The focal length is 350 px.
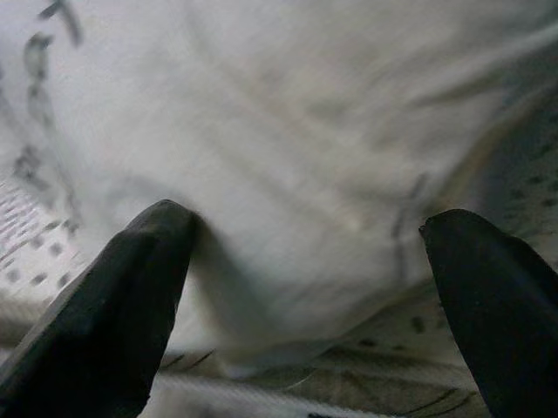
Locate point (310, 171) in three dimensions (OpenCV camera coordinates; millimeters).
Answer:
(8, -8, 90)

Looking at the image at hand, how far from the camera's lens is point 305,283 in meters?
0.10

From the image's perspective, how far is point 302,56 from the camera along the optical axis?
83 millimetres

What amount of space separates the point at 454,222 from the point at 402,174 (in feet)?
0.06

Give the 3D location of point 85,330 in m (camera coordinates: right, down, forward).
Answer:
(-0.030, 0.020, 0.056)

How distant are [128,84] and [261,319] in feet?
0.25

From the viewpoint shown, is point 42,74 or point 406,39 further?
point 42,74

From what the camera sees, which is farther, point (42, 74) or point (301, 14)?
point (42, 74)

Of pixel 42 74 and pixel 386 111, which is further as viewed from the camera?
pixel 42 74

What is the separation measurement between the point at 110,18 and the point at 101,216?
0.06 m

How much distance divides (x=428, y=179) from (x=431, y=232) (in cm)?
1.5

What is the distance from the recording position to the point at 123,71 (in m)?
0.10

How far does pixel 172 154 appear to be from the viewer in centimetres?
9.6

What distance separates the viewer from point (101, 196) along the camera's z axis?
0.11m

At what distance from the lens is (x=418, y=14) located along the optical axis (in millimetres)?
82

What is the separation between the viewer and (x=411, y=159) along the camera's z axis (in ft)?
0.30

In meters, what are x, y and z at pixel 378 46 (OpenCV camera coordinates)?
(0.023, -0.037, 0.083)

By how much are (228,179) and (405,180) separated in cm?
4.6

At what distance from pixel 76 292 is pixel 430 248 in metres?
0.08

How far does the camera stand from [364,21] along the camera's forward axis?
82mm

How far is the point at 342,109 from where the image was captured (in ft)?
0.28
